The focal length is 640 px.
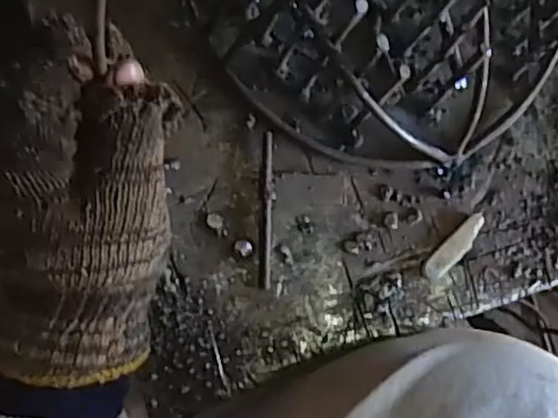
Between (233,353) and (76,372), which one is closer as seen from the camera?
(76,372)

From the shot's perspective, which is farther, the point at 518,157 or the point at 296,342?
the point at 518,157

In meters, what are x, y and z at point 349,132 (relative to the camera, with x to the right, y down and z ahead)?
(0.040, -0.044, 0.369)

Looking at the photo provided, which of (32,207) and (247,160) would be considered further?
(247,160)

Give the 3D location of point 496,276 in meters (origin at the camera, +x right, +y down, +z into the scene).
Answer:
(0.126, 0.039, 0.377)

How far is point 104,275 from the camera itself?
0.871ft

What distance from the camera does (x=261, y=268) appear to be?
35.4 cm

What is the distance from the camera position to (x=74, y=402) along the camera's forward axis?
29.3 cm

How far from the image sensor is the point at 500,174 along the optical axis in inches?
15.24

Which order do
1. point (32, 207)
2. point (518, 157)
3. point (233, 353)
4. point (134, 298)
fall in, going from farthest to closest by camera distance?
1. point (518, 157)
2. point (233, 353)
3. point (134, 298)
4. point (32, 207)

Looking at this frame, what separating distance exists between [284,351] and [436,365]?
0.290 ft

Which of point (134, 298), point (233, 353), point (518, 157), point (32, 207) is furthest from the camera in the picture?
point (518, 157)

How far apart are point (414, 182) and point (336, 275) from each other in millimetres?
71

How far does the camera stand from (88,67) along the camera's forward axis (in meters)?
0.26

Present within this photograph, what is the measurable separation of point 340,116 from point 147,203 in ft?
0.47

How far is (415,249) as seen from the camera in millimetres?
371

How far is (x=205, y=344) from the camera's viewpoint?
0.34m

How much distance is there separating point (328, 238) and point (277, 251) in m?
0.03

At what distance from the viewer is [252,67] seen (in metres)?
0.36

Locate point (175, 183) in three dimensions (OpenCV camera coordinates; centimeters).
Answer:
(-5.6, -1.4, 34.9)

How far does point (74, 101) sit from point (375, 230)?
0.609ft

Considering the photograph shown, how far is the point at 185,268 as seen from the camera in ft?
1.14

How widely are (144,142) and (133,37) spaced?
0.377 feet
